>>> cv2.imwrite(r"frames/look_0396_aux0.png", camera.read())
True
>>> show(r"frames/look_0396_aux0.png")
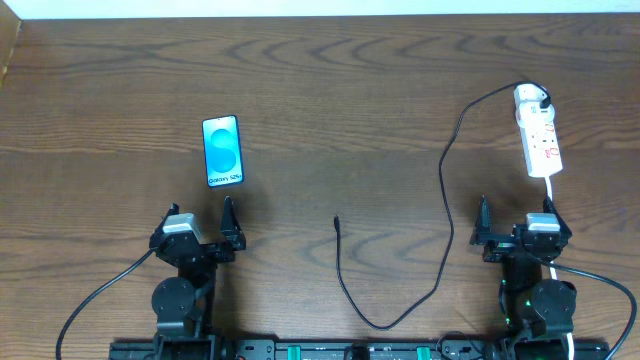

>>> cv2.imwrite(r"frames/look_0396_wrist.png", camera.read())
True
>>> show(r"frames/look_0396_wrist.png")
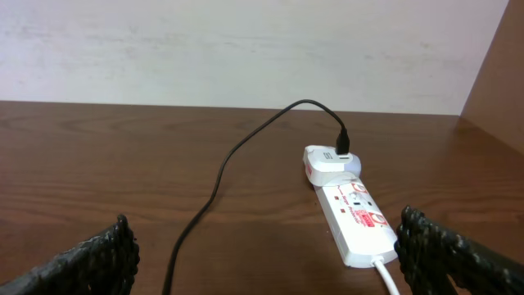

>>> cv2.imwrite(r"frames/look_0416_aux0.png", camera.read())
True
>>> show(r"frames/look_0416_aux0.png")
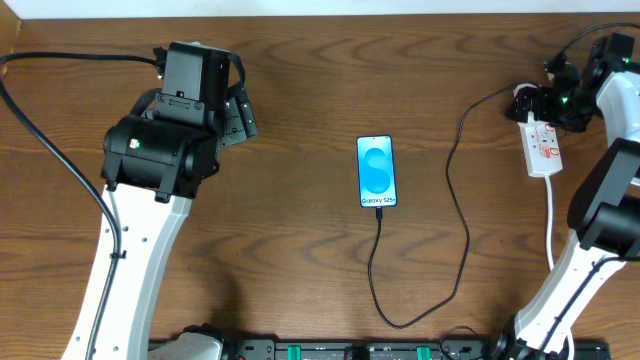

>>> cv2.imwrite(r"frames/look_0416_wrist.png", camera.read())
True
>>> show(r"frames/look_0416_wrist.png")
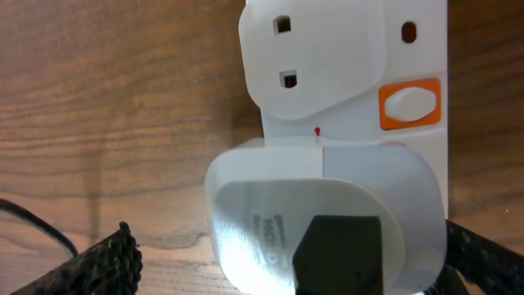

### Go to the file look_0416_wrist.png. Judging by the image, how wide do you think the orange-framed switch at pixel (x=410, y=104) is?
0.8in

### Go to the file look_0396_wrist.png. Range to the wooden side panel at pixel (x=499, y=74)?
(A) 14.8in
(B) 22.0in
(B) 22.0in

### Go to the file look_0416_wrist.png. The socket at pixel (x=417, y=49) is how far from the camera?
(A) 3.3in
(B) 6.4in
(A) 3.3in

